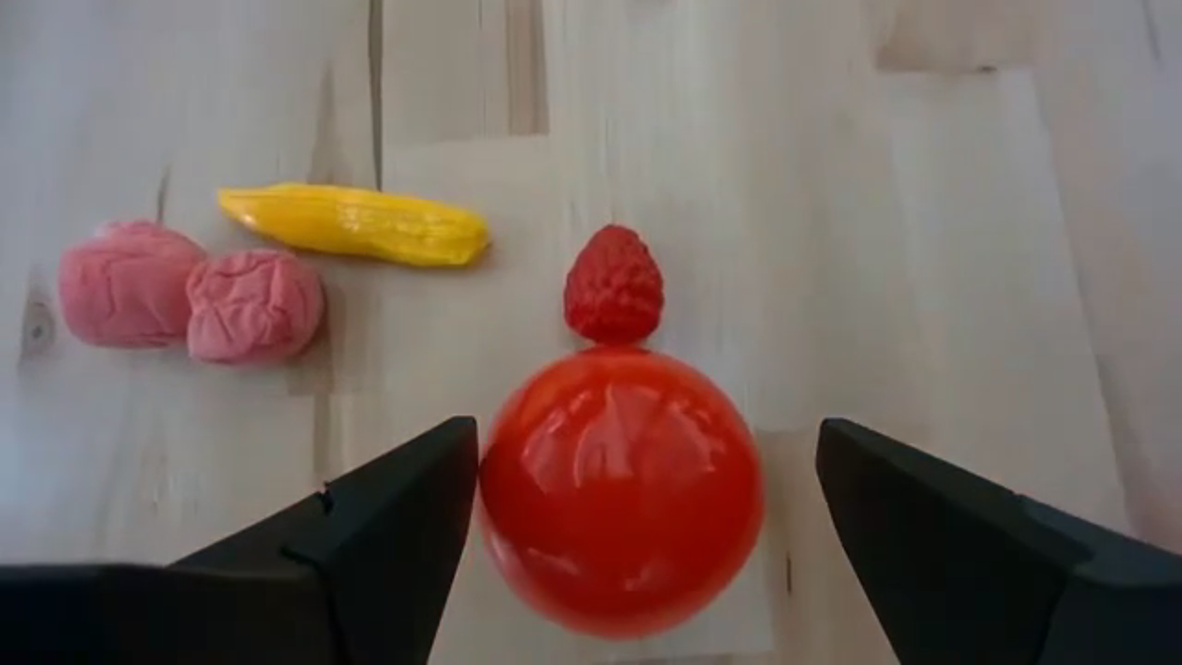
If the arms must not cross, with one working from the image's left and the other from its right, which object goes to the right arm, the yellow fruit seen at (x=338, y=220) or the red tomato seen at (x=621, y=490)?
the red tomato

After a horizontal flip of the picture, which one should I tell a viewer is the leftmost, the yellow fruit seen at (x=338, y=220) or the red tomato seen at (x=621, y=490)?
the red tomato

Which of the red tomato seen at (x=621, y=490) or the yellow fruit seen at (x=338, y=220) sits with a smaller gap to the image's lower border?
the red tomato

